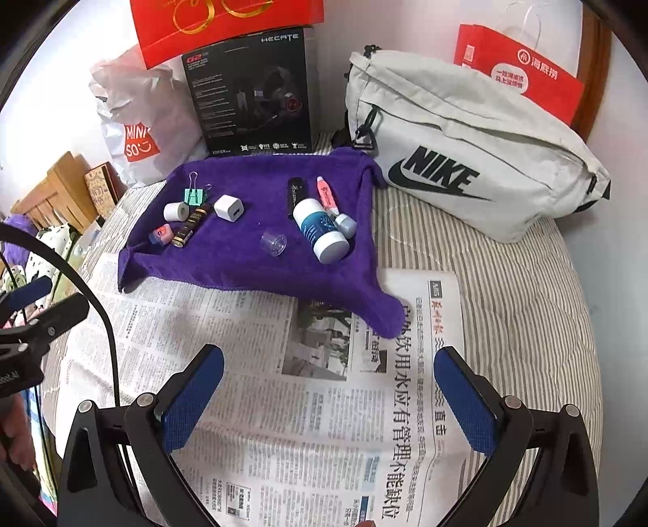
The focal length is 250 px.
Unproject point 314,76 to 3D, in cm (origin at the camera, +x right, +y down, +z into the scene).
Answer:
(-2.5, -34.8, 33.2)

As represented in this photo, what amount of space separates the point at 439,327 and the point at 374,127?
25.3 cm

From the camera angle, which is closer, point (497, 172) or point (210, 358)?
point (210, 358)

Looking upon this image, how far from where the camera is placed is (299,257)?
0.918 ft

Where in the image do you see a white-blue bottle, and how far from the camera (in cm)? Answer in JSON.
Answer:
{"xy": [319, 231], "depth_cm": 25.6}

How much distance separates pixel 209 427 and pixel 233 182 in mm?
350

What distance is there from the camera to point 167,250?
0.295 meters

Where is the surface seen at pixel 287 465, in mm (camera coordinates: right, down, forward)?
(-35, 160, 164)

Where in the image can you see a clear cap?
(274,243)

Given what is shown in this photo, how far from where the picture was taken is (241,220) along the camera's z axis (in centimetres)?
31.7

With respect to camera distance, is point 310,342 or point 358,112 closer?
point 310,342

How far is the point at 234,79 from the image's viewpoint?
0.935 feet

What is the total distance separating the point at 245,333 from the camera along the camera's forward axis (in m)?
0.239

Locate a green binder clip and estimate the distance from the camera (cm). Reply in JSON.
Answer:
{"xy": [195, 196], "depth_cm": 33.4}

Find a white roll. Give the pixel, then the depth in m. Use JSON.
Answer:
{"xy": [175, 211], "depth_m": 0.305}

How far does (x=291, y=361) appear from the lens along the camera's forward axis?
0.223 metres

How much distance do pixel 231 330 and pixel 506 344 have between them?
0.981 feet

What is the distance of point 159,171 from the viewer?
0.375m

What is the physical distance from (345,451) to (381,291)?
151mm

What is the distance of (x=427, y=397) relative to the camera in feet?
0.642

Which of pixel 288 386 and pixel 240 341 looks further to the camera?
pixel 240 341

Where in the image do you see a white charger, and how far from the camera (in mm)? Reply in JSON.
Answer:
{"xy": [228, 208], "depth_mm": 298}

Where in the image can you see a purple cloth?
[242, 259]
